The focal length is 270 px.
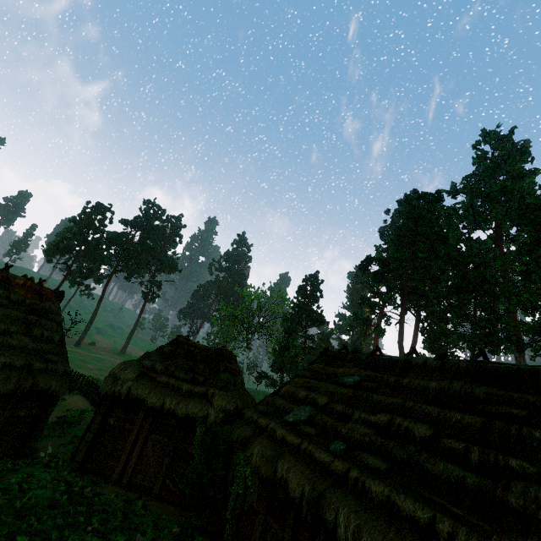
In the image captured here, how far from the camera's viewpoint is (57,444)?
14055mm

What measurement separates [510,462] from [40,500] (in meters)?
13.9

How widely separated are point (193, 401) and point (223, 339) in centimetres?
5065

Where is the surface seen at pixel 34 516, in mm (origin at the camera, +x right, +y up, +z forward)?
(-7499, -7794, 8586)

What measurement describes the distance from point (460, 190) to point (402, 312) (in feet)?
118

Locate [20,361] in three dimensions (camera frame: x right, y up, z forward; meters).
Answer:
(-11.41, -4.15, 12.36)

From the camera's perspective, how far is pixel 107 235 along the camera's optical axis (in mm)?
56625

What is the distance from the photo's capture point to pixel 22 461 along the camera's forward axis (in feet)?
40.4

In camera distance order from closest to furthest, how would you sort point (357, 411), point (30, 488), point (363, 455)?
point (363, 455)
point (357, 411)
point (30, 488)

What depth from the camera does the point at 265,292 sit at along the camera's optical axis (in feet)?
204

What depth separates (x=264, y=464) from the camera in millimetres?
8336

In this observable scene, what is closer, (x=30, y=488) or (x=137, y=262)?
(x=30, y=488)

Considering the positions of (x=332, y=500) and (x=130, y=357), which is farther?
(x=130, y=357)

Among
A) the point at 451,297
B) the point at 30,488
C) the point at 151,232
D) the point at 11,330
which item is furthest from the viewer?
the point at 151,232

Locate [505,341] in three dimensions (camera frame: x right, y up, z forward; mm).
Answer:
(23360, -7029, 26938)

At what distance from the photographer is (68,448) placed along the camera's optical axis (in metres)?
13.3

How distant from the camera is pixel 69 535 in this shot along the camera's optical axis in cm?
807

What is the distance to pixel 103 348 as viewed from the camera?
2399 inches

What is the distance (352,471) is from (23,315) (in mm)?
16500

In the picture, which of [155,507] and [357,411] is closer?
[357,411]

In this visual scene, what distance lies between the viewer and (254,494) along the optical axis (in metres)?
8.66

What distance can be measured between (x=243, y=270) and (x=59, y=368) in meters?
65.7

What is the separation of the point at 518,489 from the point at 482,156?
68.1 metres
